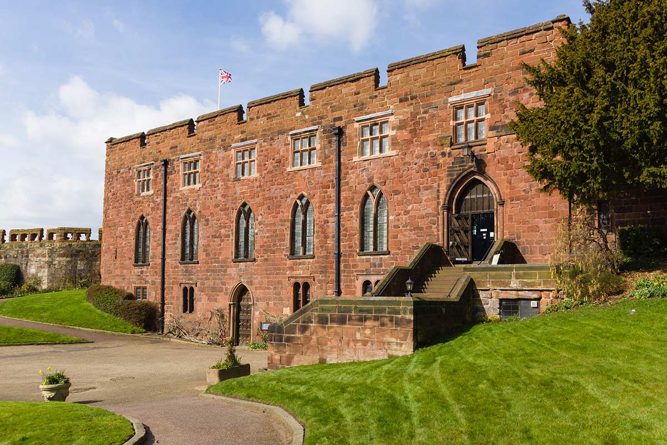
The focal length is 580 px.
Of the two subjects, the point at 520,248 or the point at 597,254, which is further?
the point at 520,248

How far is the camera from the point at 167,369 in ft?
60.8

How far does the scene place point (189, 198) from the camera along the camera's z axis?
29922 millimetres

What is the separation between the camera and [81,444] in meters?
8.65

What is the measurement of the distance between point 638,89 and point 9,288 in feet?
142

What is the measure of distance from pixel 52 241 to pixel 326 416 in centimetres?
3843

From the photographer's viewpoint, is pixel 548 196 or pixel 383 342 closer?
pixel 383 342

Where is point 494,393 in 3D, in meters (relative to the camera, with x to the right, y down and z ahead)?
(2.77, 2.93, 9.93)

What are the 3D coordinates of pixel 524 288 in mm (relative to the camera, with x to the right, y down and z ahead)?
(5221, 1816, 15852)

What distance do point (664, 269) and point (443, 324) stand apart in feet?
20.7

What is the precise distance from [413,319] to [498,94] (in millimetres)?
10040

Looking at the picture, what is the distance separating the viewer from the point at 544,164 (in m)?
16.6

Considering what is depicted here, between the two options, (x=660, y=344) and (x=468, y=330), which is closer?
(x=660, y=344)

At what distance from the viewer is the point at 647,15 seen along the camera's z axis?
14.9 metres

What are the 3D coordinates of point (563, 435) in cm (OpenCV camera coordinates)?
(316, 292, 796)

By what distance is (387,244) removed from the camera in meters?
22.4

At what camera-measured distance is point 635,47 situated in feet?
49.1

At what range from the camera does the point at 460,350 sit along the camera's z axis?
13211mm

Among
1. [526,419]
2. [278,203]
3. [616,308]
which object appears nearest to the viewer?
[526,419]

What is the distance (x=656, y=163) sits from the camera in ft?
49.2

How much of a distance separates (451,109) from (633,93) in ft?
24.1

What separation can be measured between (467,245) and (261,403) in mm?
10913

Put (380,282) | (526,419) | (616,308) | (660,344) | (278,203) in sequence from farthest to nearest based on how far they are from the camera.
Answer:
(278,203), (380,282), (616,308), (660,344), (526,419)
